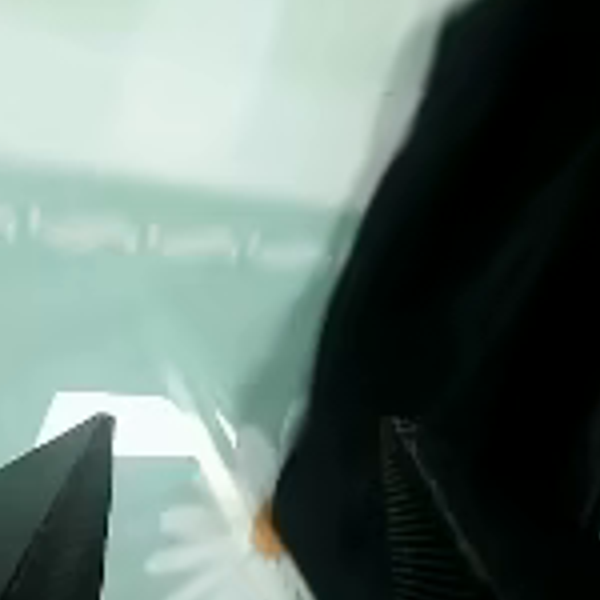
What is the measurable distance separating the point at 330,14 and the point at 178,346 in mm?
110

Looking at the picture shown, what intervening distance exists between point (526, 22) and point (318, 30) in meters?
0.077

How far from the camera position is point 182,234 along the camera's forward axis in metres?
0.282

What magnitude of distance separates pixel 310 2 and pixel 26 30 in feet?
0.265

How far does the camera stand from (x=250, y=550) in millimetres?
363

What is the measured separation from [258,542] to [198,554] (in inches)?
0.99

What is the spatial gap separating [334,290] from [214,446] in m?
0.067

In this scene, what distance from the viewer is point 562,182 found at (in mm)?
350

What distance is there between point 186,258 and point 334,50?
75 millimetres

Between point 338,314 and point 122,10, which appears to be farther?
point 338,314

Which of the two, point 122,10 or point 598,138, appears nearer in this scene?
point 122,10

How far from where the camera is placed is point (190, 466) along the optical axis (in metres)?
0.327

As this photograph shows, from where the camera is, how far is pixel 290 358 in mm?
327

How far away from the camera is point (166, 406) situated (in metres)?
0.309

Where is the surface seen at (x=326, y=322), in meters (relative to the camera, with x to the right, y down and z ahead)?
(0.009, 0.008, 0.328)

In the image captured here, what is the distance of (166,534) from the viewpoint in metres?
0.336

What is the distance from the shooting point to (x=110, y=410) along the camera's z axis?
0.976ft

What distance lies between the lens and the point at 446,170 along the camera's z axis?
0.322 meters

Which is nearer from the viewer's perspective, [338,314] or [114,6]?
[114,6]

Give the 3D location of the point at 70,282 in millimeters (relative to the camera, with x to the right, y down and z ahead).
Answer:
(-65, -5, 270)

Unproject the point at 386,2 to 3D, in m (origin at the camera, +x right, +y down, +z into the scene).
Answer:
(0.025, -0.087, 0.283)
